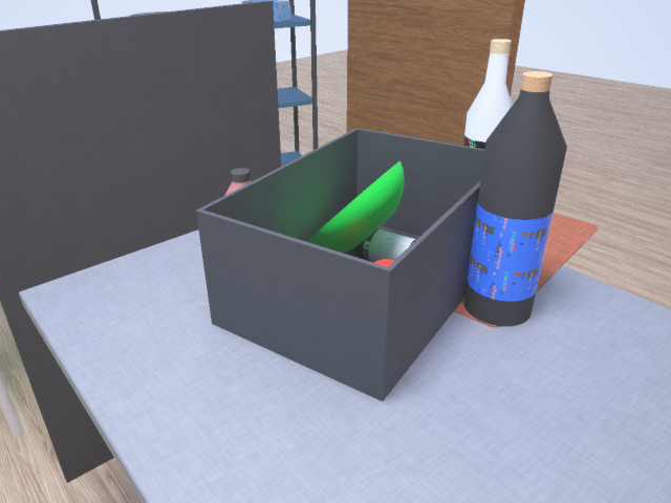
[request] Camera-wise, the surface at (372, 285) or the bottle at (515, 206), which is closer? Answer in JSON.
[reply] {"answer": "surface at (372, 285)"}
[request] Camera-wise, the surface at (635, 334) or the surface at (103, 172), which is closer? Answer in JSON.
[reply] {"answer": "surface at (635, 334)"}
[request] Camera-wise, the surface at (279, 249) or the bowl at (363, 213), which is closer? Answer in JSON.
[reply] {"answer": "surface at (279, 249)"}
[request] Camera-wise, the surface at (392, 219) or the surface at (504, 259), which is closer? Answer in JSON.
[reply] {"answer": "surface at (504, 259)"}
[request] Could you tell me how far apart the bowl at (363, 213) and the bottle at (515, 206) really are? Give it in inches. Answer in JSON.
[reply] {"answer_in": 7.2}
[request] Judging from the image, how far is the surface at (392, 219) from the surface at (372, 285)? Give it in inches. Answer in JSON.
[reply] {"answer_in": 16.8}
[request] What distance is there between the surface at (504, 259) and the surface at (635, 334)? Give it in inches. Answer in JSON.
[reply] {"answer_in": 7.9}
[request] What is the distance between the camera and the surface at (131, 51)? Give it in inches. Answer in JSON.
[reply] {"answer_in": 40.9}
